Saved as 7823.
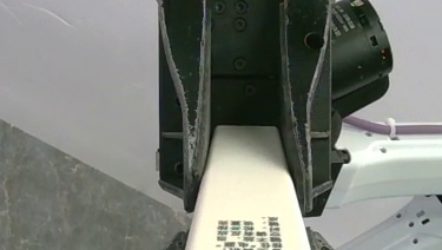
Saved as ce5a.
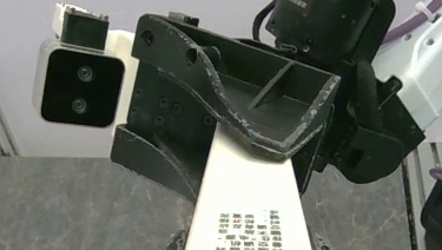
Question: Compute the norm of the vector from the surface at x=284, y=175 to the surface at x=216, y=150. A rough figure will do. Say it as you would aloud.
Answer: Thirty-four millimetres.

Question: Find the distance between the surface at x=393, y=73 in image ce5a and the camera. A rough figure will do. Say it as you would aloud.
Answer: Three hundred fifty-two millimetres.

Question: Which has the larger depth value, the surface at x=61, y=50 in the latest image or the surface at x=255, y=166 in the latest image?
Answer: The surface at x=61, y=50 in the latest image.

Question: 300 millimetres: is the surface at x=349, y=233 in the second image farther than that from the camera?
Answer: Yep.

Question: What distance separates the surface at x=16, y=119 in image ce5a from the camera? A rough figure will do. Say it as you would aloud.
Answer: Nine hundred fifty-eight millimetres.

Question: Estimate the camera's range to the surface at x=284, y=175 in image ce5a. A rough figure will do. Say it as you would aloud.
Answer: One hundred fifty-two millimetres.

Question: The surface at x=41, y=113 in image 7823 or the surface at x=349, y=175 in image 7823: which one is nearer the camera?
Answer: The surface at x=349, y=175 in image 7823.

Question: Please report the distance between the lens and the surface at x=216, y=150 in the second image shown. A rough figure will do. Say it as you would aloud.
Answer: One hundred seventy-eight millimetres.

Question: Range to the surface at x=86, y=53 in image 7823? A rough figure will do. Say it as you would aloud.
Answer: Seven hundred sixty-three millimetres.

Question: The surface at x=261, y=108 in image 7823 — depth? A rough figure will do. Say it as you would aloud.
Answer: Two hundred thirty-eight millimetres.

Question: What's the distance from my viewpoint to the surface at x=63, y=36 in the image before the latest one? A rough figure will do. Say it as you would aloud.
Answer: Seven hundred fifty-six millimetres.

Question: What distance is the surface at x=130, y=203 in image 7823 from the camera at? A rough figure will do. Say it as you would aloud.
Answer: Seven hundred seventy-two millimetres.

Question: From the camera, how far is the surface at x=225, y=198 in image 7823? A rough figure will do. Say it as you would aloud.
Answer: One hundred forty millimetres.

